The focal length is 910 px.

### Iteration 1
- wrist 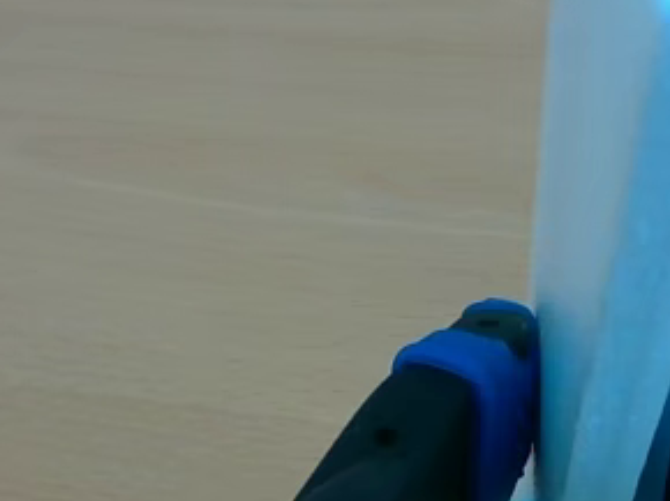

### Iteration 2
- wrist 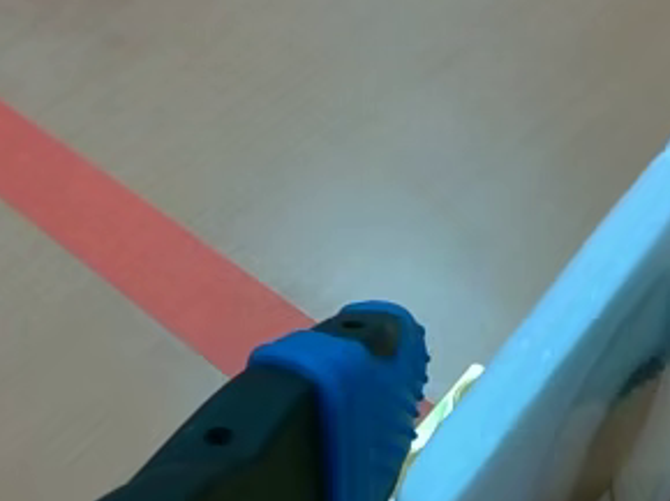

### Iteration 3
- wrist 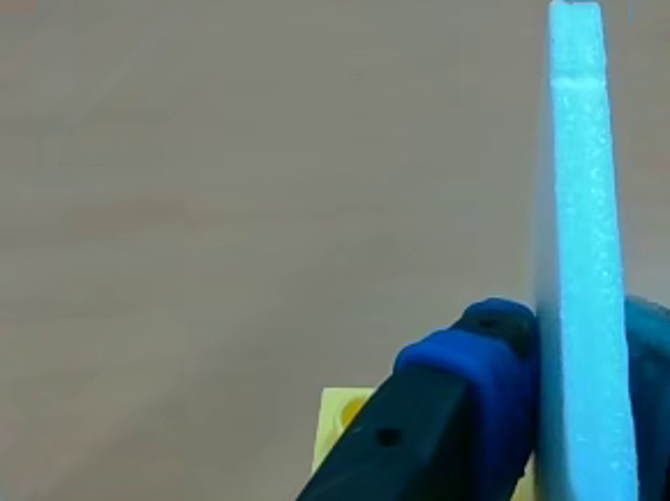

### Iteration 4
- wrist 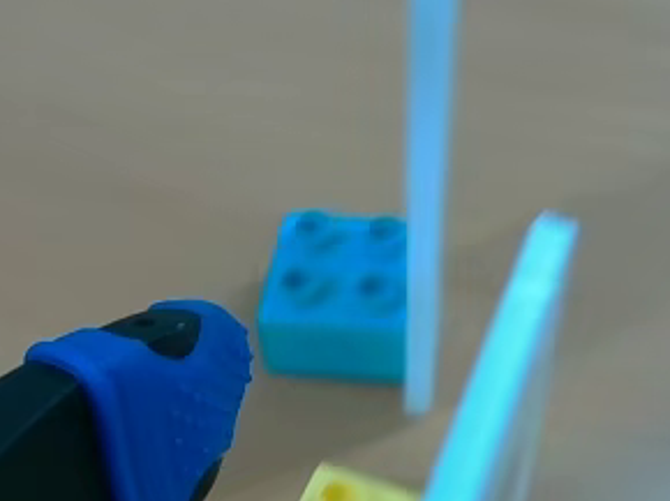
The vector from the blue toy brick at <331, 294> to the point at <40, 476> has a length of 96 millimeters.
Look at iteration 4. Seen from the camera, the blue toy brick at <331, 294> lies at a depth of 179 millimeters.
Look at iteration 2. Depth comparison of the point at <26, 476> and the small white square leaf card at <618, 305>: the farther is the point at <26, 476>.
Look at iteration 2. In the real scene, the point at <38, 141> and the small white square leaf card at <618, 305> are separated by 171 millimeters, point to point.
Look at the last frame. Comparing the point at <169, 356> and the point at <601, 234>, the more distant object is the point at <601, 234>.
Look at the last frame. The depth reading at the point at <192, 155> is 239 millimeters.
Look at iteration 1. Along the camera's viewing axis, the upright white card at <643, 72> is 59 millimeters out.
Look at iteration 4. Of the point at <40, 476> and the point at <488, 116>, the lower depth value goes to the point at <40, 476>.
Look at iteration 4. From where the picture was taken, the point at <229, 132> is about 245 millimeters away.
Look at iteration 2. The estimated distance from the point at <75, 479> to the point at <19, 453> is 13 millimeters.
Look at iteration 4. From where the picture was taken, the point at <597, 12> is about 282 millimeters away.
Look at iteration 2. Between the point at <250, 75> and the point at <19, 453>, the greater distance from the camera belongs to the point at <250, 75>.
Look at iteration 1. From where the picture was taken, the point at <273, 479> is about 197 millimeters away.
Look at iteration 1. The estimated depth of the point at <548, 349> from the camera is 114 millimeters.
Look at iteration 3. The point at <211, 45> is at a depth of 405 millimeters.
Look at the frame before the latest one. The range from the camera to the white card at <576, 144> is 104 millimeters.
